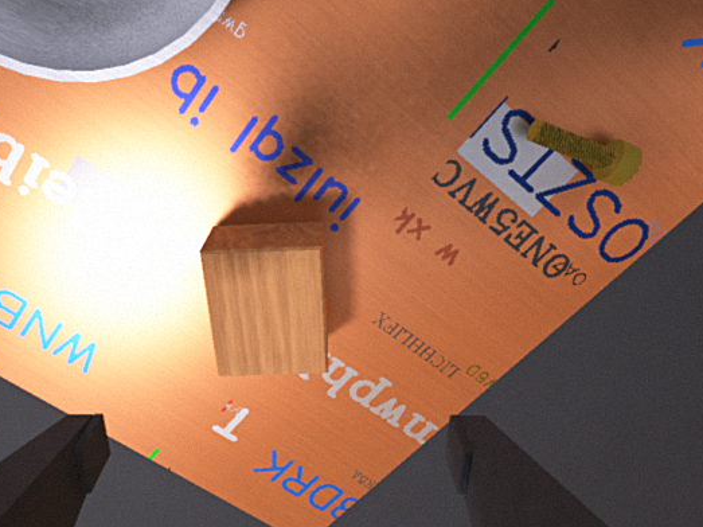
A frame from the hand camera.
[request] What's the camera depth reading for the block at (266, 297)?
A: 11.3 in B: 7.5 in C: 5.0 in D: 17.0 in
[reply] B
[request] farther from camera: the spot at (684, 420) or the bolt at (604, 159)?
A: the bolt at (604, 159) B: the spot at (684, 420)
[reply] B
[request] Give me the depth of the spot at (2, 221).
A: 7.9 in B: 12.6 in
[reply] A
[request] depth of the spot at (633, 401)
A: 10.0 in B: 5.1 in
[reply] A
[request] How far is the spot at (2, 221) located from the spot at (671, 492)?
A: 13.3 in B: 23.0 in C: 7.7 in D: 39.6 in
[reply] A
